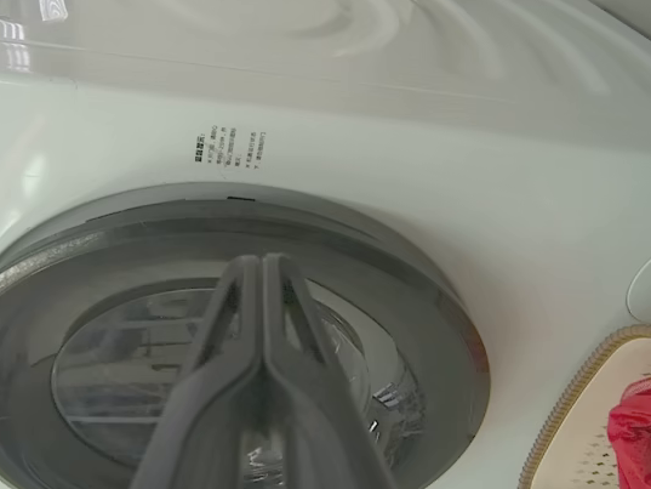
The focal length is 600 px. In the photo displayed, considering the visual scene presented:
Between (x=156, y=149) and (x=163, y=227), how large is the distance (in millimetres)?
55

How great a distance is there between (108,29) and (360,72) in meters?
0.197

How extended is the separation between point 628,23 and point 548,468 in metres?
0.505

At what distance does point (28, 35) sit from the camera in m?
0.392

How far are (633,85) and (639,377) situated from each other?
24.9 cm

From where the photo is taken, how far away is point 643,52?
612mm

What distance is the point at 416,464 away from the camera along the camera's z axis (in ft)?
2.023

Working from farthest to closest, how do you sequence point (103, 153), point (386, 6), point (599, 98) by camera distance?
1. point (386, 6)
2. point (599, 98)
3. point (103, 153)

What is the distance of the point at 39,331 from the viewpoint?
45.8 centimetres

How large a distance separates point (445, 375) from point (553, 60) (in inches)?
11.33

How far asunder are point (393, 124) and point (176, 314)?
24.5 cm

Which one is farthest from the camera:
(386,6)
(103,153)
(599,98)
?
(386,6)

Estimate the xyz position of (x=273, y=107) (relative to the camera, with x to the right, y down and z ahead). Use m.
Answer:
(-0.035, -0.090, 0.386)

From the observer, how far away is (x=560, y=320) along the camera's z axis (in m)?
0.549

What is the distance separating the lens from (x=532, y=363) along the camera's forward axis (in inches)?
22.96

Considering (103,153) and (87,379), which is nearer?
(103,153)

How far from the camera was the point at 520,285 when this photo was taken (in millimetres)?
515

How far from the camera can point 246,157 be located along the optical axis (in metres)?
0.405

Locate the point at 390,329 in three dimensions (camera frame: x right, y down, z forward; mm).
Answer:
(49, 67, 496)

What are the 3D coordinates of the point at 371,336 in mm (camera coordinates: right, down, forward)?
(34, 74, 507)

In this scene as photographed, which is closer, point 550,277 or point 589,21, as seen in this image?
point 550,277

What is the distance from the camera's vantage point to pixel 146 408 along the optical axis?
603 mm
